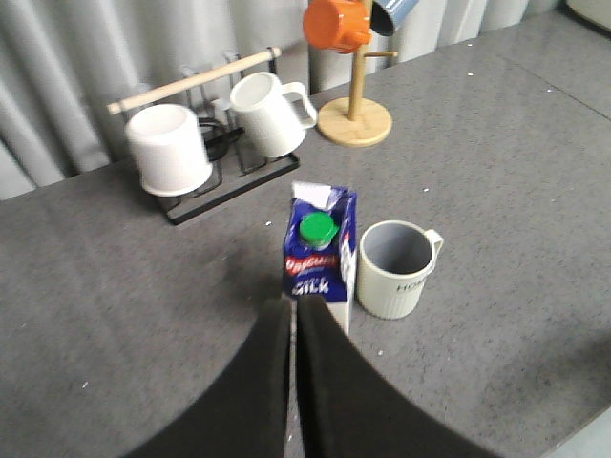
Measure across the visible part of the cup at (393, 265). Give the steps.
Physical size ≈ 11.9 cm
Opposite edges: (376, 315), (408, 223)
Apparent size = √((408 − 376)² + (315 − 223)²) = 97 px
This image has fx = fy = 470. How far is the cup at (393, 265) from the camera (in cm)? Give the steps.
Depth = focal length × physical size / apparent size = 470 × 11.9 / 97 = 57.7 cm
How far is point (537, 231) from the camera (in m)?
0.655
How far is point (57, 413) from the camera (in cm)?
50.4
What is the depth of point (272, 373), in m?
0.078
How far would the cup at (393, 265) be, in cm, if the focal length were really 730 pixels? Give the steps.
Depth = focal length × physical size / apparent size = 730 × 11.9 / 97 = 89.6 cm
